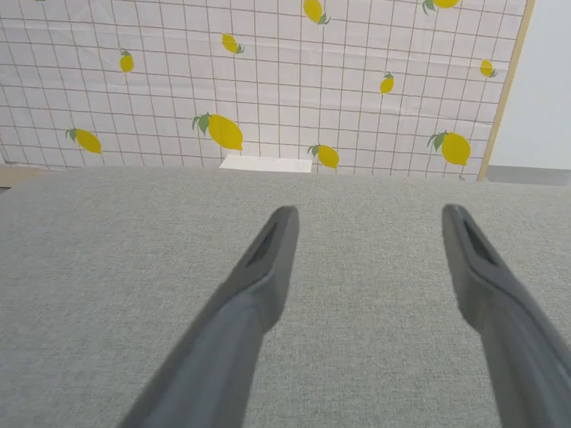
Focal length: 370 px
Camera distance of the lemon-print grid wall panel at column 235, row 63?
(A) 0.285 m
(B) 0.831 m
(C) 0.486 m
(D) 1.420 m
B
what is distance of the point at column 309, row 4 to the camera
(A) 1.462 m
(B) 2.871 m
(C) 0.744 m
C
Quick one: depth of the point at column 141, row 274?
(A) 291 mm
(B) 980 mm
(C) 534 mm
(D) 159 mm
A
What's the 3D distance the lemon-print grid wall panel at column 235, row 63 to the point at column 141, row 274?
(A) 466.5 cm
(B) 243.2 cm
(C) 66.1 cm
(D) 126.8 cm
C
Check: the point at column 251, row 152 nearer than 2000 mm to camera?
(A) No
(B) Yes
B
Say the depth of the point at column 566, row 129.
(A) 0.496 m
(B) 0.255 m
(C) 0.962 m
C
